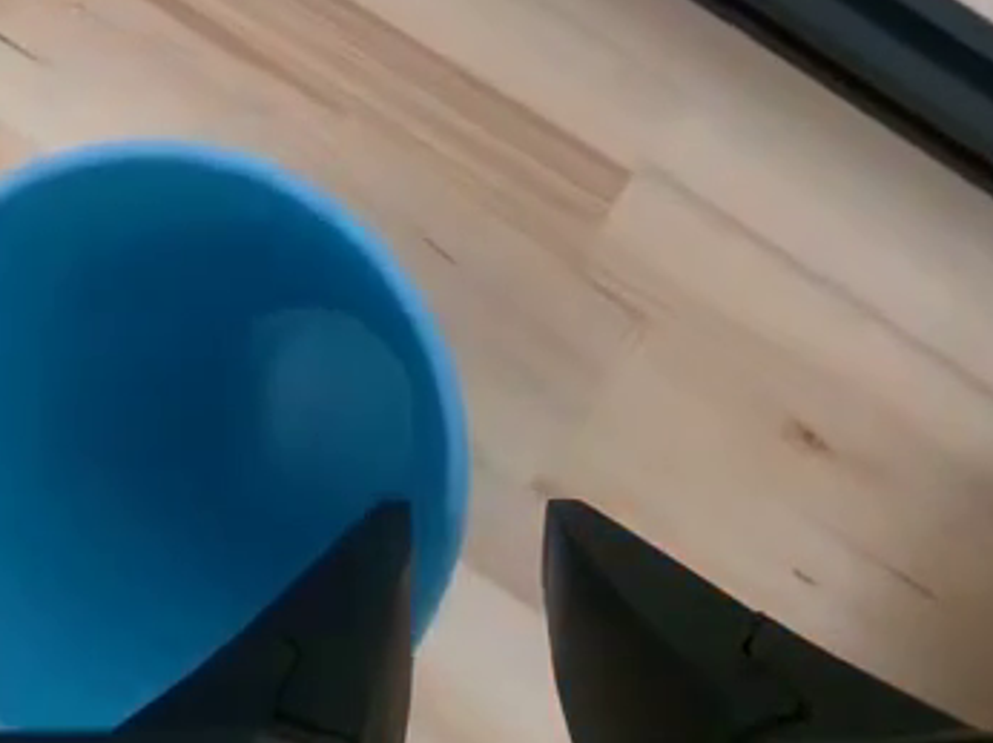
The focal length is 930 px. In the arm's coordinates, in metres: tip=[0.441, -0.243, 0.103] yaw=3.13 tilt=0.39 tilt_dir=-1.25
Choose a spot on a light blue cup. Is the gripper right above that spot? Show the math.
Light blue cup: at (159, 388)
Where the gripper would land: (514, 465)
Error right in the image: about -0.069 m
Error up in the image: about 0.018 m
Image right, in the arm's axes = (cos(yaw), sin(yaw)) = (cos(3.13), sin(3.13)) = (-1.000, 0.012)
Image up, in the arm's axes = (-sin(yaw), cos(yaw)) = (-0.012, -1.000)
Move = error right * image right + error up * image up = -0.069 * (-1.000, 0.012) + 0.018 * (-0.012, -1.000) = (0.069, -0.019) m
Goal = tip + move = (0.441, -0.243) + (0.069, -0.019) = (0.510, -0.262) m
Distance to move = sqrt(0.069^2 + (-0.019)^2) = 0.072 m
Lined up (within 0.02 m)? 0.072 >= 0.02, so no
